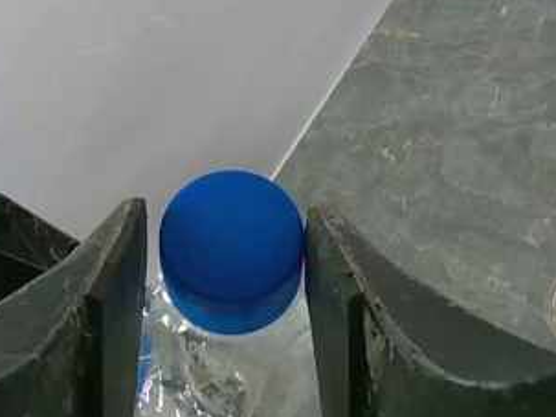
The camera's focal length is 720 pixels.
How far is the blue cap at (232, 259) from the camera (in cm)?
14.2
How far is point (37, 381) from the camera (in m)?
0.065
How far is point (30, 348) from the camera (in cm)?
7.8
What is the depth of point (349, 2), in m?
0.779
